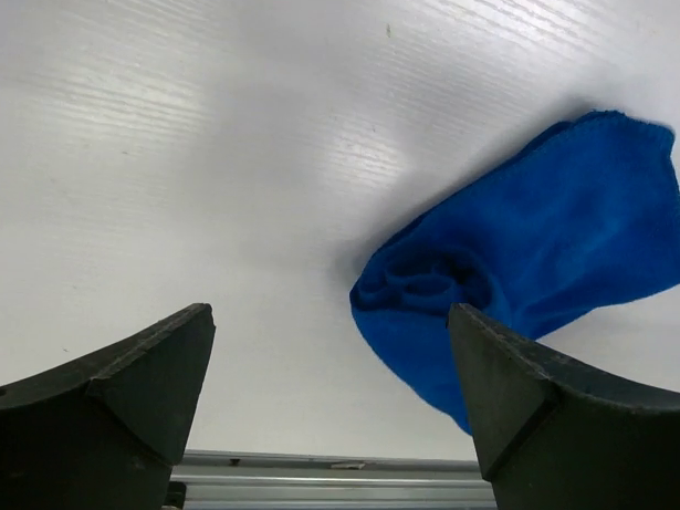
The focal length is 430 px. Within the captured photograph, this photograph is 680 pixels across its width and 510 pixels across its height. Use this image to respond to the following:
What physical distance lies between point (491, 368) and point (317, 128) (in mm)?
143

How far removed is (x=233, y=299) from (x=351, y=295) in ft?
0.243

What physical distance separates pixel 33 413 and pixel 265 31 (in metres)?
0.165

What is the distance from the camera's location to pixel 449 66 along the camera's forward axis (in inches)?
7.85

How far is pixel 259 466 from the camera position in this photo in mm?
387

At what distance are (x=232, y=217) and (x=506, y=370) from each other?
17.1 centimetres

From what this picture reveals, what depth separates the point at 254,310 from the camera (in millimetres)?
272

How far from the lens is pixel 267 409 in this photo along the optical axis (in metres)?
0.335

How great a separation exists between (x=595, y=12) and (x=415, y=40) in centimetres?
8.3

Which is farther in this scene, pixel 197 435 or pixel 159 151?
pixel 197 435

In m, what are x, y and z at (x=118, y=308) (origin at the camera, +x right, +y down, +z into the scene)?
(-0.131, 0.032, 0.257)

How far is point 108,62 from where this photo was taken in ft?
0.591

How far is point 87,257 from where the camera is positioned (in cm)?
23.3

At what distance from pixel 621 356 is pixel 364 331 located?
257mm

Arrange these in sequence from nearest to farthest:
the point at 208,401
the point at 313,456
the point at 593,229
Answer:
the point at 593,229 < the point at 208,401 < the point at 313,456

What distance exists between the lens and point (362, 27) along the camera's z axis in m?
0.185

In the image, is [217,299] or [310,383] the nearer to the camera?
[217,299]

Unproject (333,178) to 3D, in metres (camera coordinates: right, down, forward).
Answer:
(-0.003, -0.039, 0.225)

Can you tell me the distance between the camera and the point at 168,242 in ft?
0.771

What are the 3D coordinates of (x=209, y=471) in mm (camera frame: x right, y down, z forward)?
(-115, 191, 376)

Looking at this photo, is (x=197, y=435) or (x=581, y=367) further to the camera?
(x=197, y=435)

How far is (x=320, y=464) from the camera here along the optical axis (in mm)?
398

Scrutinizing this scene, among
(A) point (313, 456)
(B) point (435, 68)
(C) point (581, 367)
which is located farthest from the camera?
(A) point (313, 456)
